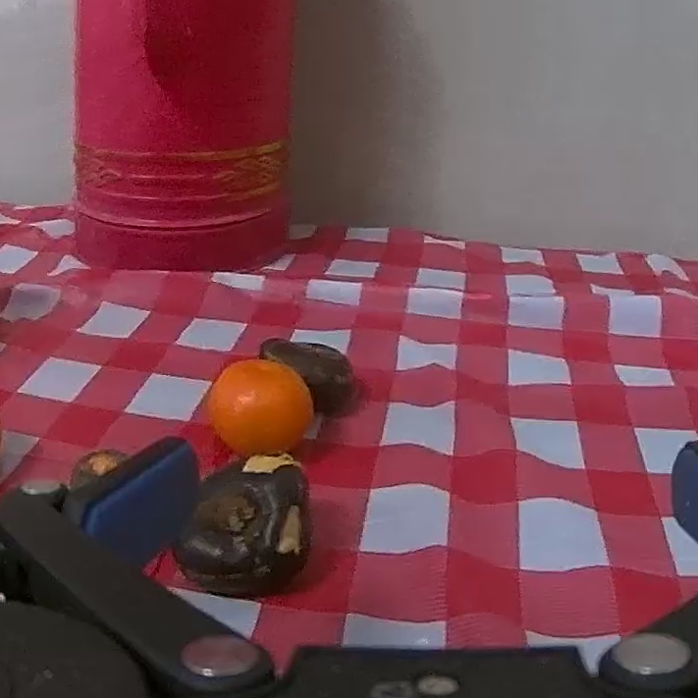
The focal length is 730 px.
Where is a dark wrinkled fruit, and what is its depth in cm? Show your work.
Position in the image: (323, 367)
Edges: (287, 340), (350, 402)
Apparent span = √((350 - 287)² + (402 - 340)²) = 88 px
Real span ≈ 3.8 cm
Distance = focal length · real span / apparent span = 730 · 3.8 / 88 = 31.5 cm
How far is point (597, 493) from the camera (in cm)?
26.9
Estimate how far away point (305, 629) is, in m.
0.193
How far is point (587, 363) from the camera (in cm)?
36.6
